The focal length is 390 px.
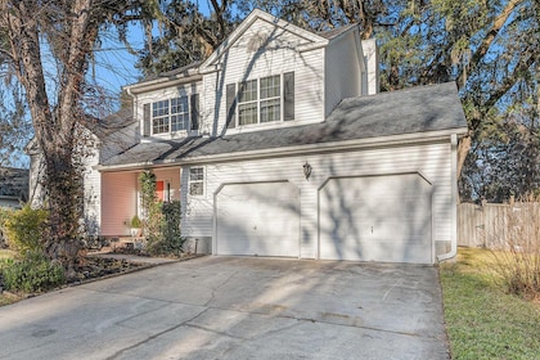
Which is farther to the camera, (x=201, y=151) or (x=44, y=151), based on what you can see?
(x=201, y=151)

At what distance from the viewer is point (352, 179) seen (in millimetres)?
10028

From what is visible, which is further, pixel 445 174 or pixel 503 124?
pixel 503 124

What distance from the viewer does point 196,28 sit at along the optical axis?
18.7 meters

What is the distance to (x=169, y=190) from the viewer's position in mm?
14418

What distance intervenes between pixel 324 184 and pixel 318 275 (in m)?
2.72

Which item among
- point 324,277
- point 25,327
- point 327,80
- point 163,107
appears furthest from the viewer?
point 163,107

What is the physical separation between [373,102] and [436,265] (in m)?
5.11

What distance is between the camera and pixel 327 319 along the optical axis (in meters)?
5.47

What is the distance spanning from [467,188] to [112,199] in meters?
23.7

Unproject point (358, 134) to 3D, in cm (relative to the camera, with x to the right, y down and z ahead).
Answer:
(212, -113, 975)

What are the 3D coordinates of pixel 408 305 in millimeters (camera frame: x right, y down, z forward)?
(2034, 1853, 6130)

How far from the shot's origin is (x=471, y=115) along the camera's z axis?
16796mm

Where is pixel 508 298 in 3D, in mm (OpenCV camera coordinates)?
(3585, 1785, 6354)

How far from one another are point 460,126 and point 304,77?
15.1ft

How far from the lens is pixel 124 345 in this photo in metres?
4.47

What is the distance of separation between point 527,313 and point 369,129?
17.5 feet

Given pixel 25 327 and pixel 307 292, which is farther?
pixel 307 292

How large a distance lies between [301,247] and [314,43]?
583cm

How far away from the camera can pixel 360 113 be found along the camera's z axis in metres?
11.2

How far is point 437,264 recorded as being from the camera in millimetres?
9189

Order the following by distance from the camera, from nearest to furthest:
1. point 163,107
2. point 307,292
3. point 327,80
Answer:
1. point 307,292
2. point 327,80
3. point 163,107

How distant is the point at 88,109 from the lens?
862 centimetres
